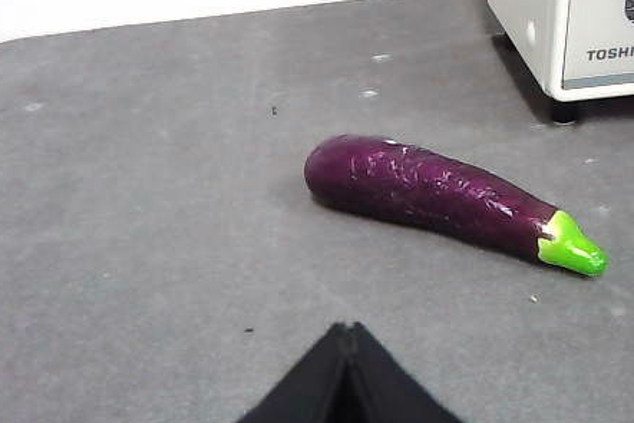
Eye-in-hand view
<question>Give me the depth of the eggplant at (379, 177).
(A) 6 in
(B) 9 in
(C) 14 in</question>
<answer>C</answer>
<question>Is the eggplant left or right of the robot hand?
(A) left
(B) right</question>
<answer>B</answer>
